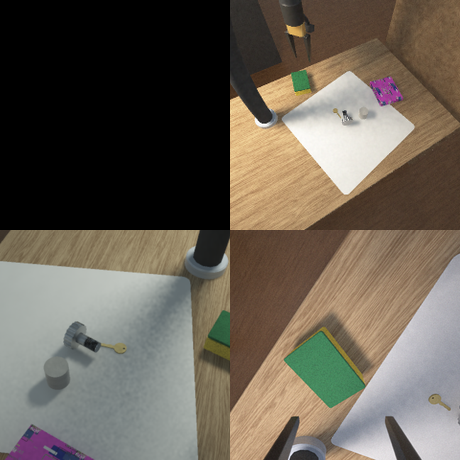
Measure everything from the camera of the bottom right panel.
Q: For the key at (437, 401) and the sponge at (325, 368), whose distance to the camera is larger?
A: the key
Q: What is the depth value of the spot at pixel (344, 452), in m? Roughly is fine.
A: about 0.32 m
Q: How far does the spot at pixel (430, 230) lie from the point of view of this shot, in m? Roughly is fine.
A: about 0.20 m
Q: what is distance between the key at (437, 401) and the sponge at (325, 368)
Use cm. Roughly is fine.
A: about 23 cm
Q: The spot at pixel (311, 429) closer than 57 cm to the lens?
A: yep
